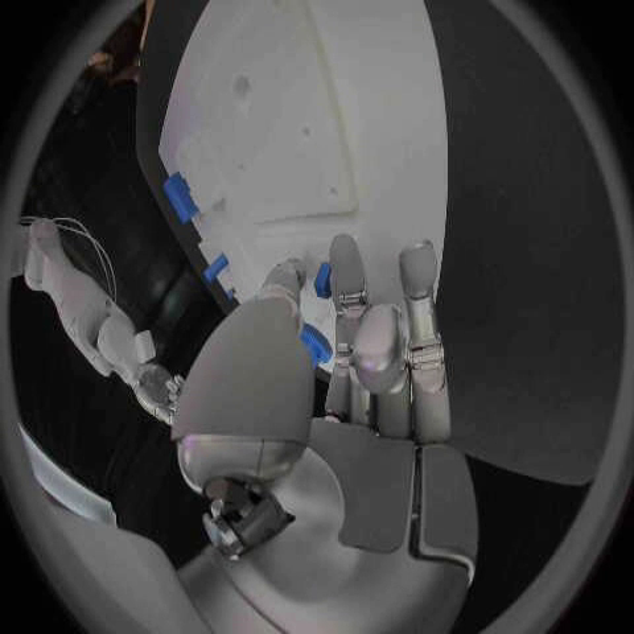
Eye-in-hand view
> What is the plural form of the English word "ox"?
Oxen
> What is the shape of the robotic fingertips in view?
The fingertips are rounded.
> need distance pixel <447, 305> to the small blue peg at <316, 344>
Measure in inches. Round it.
6
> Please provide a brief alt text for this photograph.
Robotic hand near a white panel with blue pieces
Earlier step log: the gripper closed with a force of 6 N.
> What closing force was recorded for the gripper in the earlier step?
The recorded closing force was 6 N.
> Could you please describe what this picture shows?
A wrist camera view shows a grey robotic hand reaching towards a white panel with several small blue pieces along its edge, while another robotic arm is visible on the left.
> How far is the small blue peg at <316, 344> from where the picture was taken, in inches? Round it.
9
